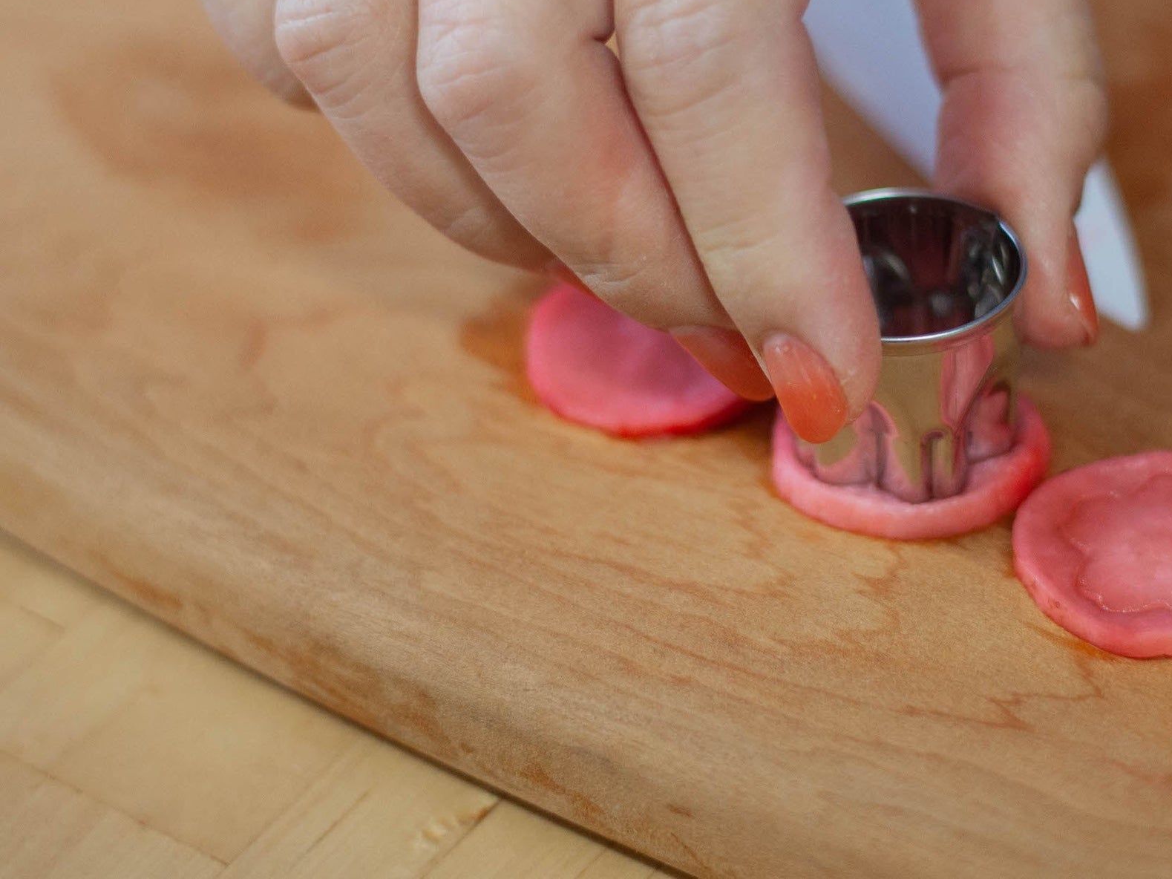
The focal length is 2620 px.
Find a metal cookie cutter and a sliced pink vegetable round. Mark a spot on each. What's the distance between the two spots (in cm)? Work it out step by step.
Metal cookie cutter: pixel (932, 346), depth ≈ 25.2 cm
Sliced pink vegetable round: pixel (1160, 551), depth ≈ 25.8 cm
Gap across the image ≈ 3.1 cm
Depth gap = 25.8 − 25.2 = 0.6 cm
Total distance = √(gap across the image² + depth gap²) = √(3.1² + 0.6²) = 3.2 cm
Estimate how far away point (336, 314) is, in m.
0.298
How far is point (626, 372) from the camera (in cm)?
28.2
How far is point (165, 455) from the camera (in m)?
0.277
